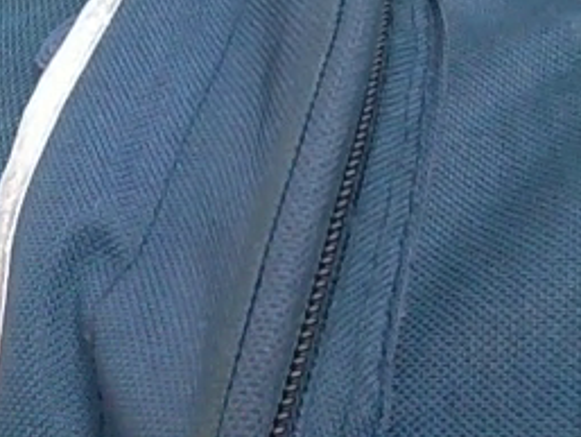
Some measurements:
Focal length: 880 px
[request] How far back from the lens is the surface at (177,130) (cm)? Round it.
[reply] approx. 13 centimeters
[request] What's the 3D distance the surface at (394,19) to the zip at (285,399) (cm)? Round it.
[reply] approx. 7 centimeters
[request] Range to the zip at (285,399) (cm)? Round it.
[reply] approx. 10 centimeters
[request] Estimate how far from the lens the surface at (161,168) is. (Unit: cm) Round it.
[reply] approx. 13 centimeters
